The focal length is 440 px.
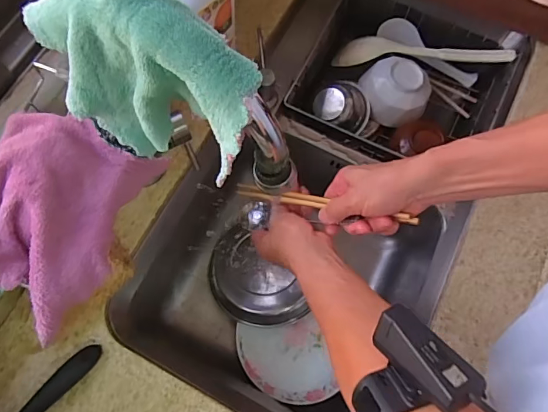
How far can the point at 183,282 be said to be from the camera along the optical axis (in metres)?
0.76

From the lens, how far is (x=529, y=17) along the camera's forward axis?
65.8 cm

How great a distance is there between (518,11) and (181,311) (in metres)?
0.70

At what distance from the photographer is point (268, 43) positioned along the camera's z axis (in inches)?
27.54

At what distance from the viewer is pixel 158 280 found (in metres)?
0.73

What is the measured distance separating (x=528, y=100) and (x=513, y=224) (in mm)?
196

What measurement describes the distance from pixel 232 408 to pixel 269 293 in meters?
0.21

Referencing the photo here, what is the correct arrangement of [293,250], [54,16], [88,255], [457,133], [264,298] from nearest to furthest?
[54,16] < [88,255] < [293,250] < [264,298] < [457,133]

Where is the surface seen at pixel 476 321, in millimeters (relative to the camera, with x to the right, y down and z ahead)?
(250, 143, 567)

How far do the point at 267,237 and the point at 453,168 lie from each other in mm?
212

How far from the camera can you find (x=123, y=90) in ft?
1.01

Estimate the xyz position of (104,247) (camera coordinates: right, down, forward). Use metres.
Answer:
(-0.143, 0.034, 0.362)

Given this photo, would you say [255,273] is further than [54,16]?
Yes

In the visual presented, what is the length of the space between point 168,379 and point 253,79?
40.8 centimetres

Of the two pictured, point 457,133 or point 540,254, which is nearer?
point 540,254

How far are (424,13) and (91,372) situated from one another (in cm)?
74.5

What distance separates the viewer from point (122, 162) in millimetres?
370

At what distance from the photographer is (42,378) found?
1.693ft

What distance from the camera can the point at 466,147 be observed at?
421 mm

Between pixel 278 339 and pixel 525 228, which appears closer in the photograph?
pixel 525 228

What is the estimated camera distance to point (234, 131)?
0.25 m

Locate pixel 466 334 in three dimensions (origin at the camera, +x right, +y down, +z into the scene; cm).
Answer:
(23.6, 15.7, 56.4)

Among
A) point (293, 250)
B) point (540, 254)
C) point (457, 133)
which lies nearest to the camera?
point (293, 250)
